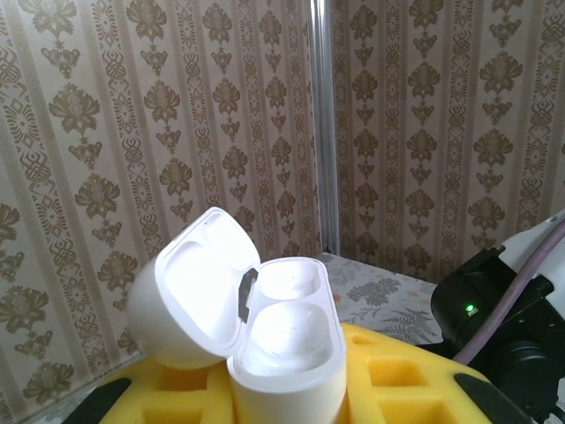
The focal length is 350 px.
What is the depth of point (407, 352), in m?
0.069
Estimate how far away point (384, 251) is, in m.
0.905
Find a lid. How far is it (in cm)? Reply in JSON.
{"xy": [207, 268], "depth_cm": 7.0}
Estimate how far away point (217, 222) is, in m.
0.090
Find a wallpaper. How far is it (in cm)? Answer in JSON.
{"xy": [152, 112], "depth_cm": 59.6}
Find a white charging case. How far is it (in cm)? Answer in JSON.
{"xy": [207, 305], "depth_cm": 6.1}
